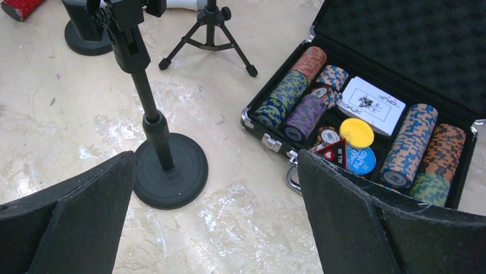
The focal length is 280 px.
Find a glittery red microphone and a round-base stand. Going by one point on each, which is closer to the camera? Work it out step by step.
Glittery red microphone: pixel (24, 0), depth ≈ 51.3 cm
Round-base stand: pixel (166, 189), depth ≈ 36.7 cm
Compare the depths: 36.7 < 51.3
Answer: round-base stand
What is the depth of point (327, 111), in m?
0.425
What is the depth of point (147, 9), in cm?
15.3
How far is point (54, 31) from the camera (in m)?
0.519
